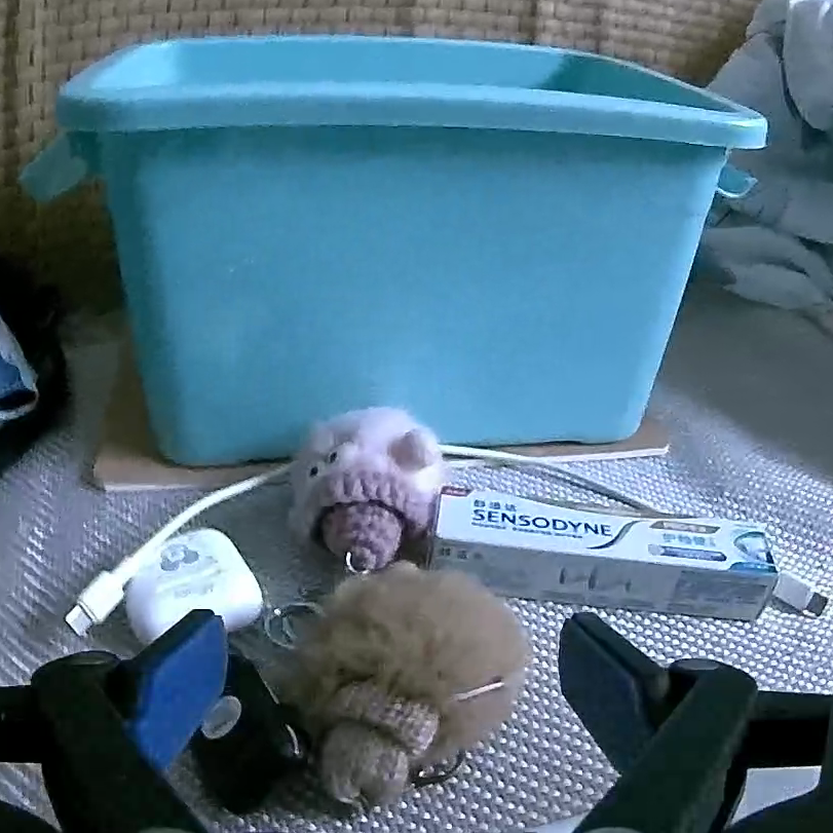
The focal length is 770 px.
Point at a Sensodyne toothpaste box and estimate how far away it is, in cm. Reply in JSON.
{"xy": [518, 545], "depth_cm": 24.4}
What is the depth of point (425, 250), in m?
0.26
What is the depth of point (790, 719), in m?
0.09
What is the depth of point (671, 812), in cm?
6.5
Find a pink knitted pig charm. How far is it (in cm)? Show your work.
Pixel: (364, 476)
Edge pixels: (326, 547), (409, 416)
Apparent span = √((409 − 326)² + (547 − 416)²) = 155 px
True span ≈ 5.4 cm
Distance from the camera = focal length × true span ÷ apparent span = 770 × 5.4 ÷ 155 = 26.8 cm
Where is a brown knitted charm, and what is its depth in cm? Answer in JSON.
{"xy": [410, 666], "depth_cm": 18.4}
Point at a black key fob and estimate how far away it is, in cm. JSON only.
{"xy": [244, 749], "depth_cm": 17.9}
